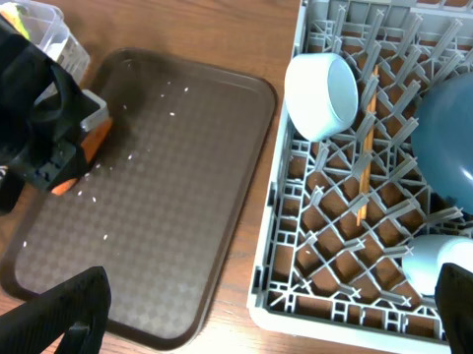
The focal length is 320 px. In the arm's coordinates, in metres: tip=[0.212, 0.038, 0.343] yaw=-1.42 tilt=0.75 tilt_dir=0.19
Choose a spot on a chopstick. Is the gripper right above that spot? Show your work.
Chopstick: at (368, 146)
Where the gripper would land: (284, 283)
Gap right in the picture ≈ 0.118 m
Gap up in the picture ≈ 0.185 m
Picture right, in the arm's axes = (cos(yaw), sin(yaw)) = (cos(-1.42), sin(-1.42)) = (0.150, -0.989)
Picture up, in the arm's axes = (-sin(yaw), cos(yaw)) = (0.989, 0.150)
Move = gap right × picture right + gap up × picture up = 0.118 × (0.150, -0.989) + 0.185 × (0.989, 0.150) = (0.201, -0.089) m
New position = tip + move = (0.212, 0.038) + (0.201, -0.089) = (0.413, -0.051) m
Length of the move = √(0.201² + (-0.089)²) = 0.220 m
Lined up (within 0.02 m)? 0.220 ≥ 0.02, so no
